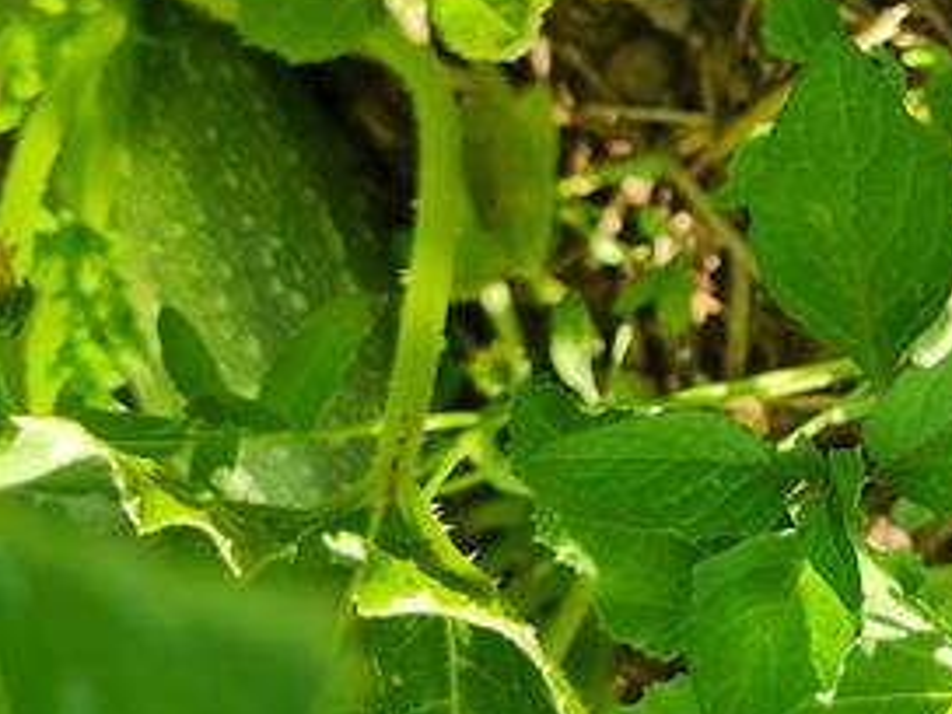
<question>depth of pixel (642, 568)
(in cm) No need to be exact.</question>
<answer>74</answer>
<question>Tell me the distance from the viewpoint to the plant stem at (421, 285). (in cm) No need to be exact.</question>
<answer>85</answer>
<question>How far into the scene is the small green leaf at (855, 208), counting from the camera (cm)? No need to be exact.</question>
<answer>74</answer>
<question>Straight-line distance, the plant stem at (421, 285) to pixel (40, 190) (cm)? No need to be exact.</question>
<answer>13</answer>
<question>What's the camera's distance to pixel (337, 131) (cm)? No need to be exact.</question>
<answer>102</answer>
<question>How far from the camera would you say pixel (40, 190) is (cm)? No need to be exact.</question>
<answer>91</answer>
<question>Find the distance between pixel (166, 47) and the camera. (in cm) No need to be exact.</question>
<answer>96</answer>
